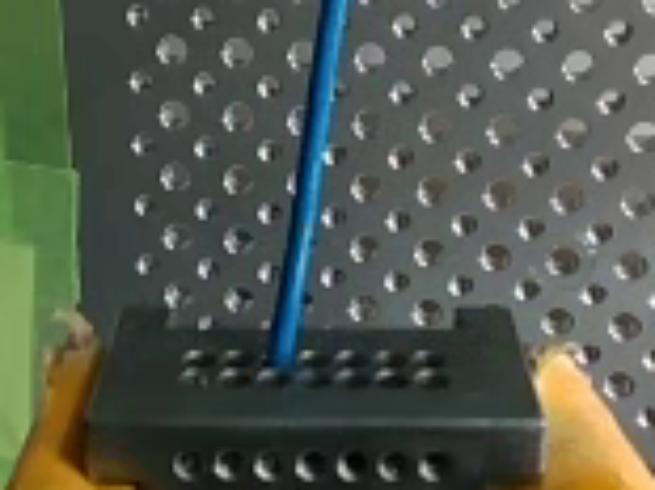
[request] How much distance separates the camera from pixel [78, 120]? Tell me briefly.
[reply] Its depth is about 39.2 centimetres.
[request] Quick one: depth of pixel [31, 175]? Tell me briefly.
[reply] The depth is 40.0 centimetres.
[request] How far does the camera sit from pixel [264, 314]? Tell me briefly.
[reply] Approximately 40.0 centimetres.
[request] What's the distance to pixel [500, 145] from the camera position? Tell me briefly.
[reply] Looks like 37.8 centimetres.
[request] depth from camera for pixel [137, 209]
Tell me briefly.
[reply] 40.0 centimetres.
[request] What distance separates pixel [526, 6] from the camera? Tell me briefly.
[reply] 36.3 centimetres or so.
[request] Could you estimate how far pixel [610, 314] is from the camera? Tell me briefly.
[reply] Looks like 39.2 centimetres.
